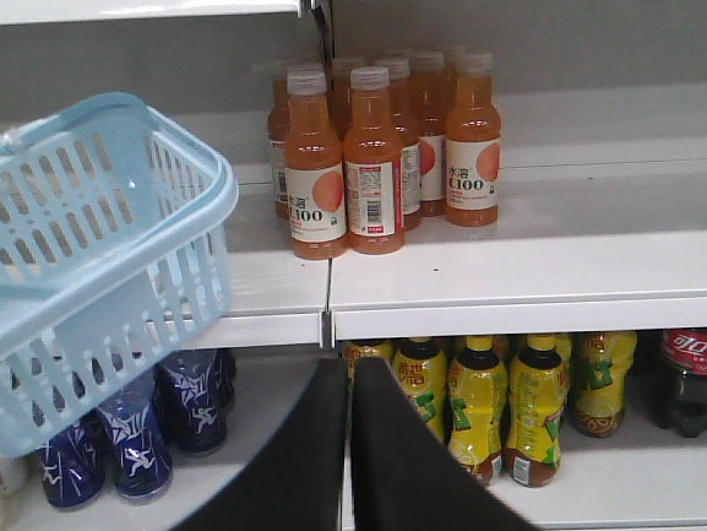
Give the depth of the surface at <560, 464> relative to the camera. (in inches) 30.5 in
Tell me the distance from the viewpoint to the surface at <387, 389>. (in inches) 4.0 in
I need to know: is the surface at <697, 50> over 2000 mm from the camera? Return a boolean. false
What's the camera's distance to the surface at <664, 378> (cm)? 79.9 cm
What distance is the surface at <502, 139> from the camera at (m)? 0.852 m
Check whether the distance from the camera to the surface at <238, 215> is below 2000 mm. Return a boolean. true
